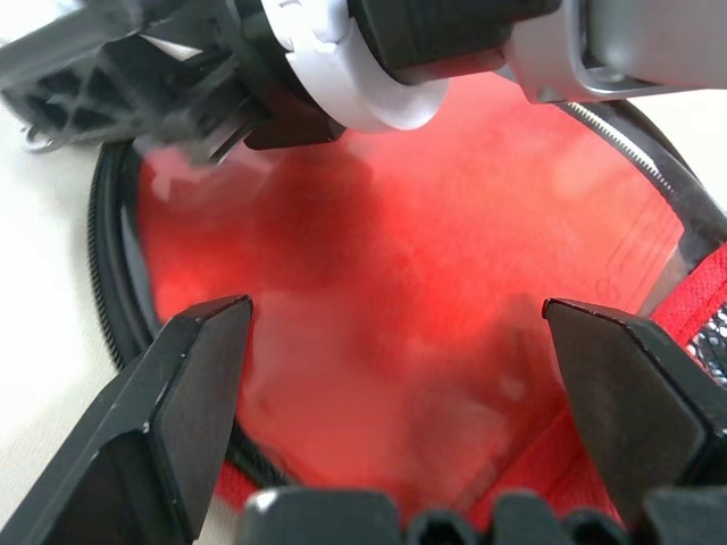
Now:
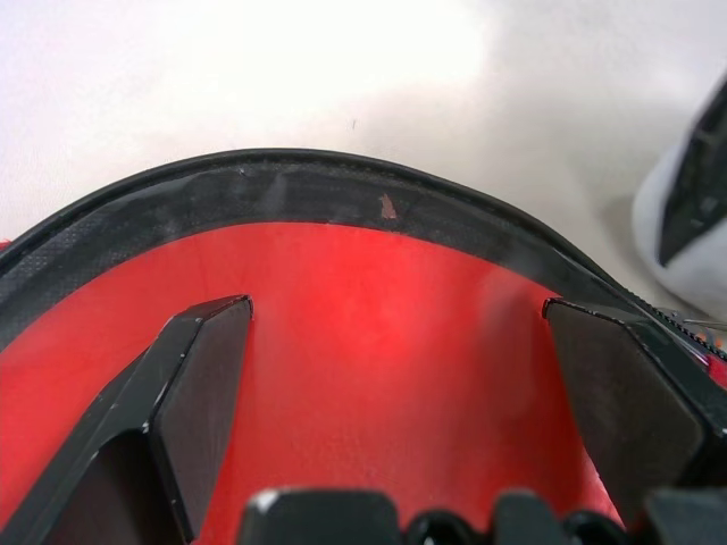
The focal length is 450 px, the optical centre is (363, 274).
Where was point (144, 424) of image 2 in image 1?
on the gripper
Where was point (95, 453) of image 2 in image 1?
on the gripper
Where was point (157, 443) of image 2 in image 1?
on the gripper
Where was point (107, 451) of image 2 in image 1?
on the gripper
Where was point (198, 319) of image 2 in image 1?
on the gripper
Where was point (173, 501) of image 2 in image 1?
on the gripper
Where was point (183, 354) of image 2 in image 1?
on the gripper
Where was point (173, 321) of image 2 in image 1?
on the gripper
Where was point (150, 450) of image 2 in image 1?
on the gripper
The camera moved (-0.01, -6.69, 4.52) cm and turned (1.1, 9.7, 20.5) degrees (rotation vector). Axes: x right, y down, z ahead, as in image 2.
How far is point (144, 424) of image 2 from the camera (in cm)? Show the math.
In image 1: it moves with the camera, so can't triangulate
Depth by eye ≈ 5.7 cm
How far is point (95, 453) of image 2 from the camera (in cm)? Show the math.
In image 1: it moves with the camera, so can't triangulate
Depth by eye ≈ 5.4 cm
